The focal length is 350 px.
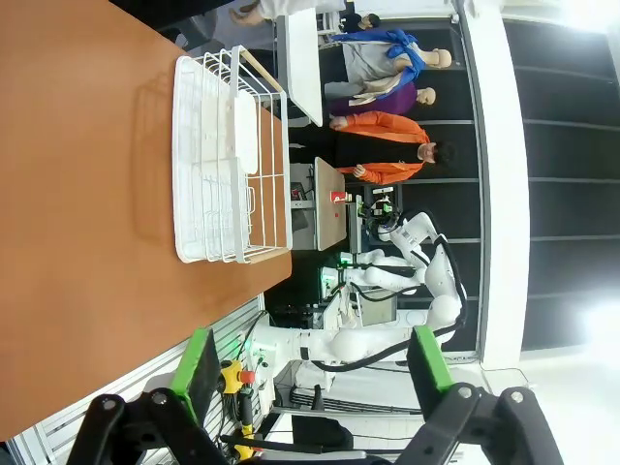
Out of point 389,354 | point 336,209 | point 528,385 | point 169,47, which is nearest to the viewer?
point 169,47

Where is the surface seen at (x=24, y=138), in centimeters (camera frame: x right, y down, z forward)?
(-33.8, -11.9, 30.7)

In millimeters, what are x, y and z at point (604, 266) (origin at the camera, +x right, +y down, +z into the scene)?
(4594, 448, 4068)

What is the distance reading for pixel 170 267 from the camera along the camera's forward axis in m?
0.611

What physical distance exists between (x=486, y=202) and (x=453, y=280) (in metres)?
3.975

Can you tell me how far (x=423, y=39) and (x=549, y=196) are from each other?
2985 mm

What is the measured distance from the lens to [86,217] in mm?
419

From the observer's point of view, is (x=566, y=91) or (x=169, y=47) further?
(x=566, y=91)

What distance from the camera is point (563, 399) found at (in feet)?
10.104

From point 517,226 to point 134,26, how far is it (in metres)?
5.100

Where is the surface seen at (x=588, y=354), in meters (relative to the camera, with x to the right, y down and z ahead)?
(4.246, 1.765, 3.927)

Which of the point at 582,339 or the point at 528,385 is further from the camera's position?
the point at 582,339

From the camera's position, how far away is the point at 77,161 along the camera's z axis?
399 mm

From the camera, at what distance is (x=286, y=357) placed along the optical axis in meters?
1.136

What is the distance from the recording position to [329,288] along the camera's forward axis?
2.293 meters

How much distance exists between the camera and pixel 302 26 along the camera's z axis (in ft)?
4.826

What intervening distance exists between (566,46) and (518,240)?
321.8cm

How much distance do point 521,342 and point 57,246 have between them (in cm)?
558.6

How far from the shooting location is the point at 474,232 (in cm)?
470.3

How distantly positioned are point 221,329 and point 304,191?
1849mm

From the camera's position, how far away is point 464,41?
4.356 metres

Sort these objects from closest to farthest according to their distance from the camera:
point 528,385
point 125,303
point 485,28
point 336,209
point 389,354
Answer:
point 125,303
point 389,354
point 336,209
point 528,385
point 485,28

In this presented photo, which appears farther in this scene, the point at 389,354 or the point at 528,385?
the point at 528,385
